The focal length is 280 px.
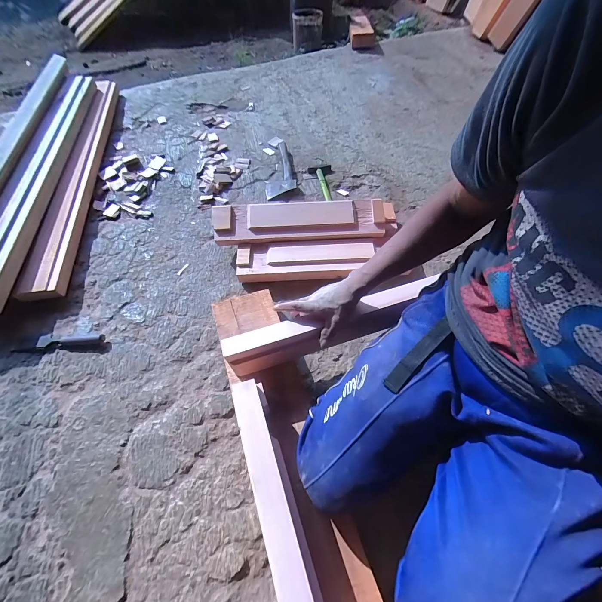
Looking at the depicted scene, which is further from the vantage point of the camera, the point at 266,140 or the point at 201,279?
the point at 266,140

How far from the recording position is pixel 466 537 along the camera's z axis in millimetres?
325

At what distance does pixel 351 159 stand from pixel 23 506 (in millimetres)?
1348

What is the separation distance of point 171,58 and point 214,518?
236.5 cm

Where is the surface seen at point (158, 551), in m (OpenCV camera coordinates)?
(-0.268, 0.471, 0.528)

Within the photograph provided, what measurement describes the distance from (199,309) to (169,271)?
17.2 cm

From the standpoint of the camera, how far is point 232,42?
5.947 ft

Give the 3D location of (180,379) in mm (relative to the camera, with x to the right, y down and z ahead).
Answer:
(-295, 191, 688)

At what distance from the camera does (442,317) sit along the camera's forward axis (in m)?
0.426

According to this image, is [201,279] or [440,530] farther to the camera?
[201,279]

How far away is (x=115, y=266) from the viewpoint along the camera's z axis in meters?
0.862

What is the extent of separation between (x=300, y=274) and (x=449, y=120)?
1.059 metres

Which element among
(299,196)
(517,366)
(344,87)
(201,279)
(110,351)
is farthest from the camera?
(344,87)

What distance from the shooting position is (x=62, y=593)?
1.634 ft

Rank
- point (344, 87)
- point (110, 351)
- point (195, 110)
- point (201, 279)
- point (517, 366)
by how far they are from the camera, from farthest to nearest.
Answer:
1. point (344, 87)
2. point (195, 110)
3. point (201, 279)
4. point (110, 351)
5. point (517, 366)

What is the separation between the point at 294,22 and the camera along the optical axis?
1609 mm

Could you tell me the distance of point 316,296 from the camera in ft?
1.798

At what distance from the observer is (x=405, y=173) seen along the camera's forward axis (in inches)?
42.10

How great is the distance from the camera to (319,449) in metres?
0.442

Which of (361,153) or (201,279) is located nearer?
(201,279)

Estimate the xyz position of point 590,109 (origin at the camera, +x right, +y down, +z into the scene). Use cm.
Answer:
(17.4, -11.5, 16.9)

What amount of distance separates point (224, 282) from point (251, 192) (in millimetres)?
397

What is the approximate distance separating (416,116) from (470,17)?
1.373 meters
